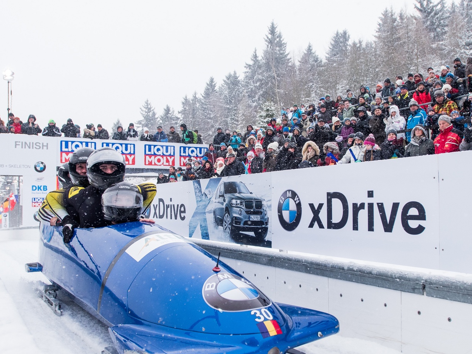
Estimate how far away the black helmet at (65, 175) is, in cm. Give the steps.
Endpoints: (62, 165), (66, 188)
Actual size ≈ 33.6 cm
Size in the image = √((66 - 62)² + (188 - 165)²) = 23 px
Focal length ≈ 410 px
Distance from the camera = focal length × actual size / size in the image = 410 × 33.6 / 23 = 599.0 cm
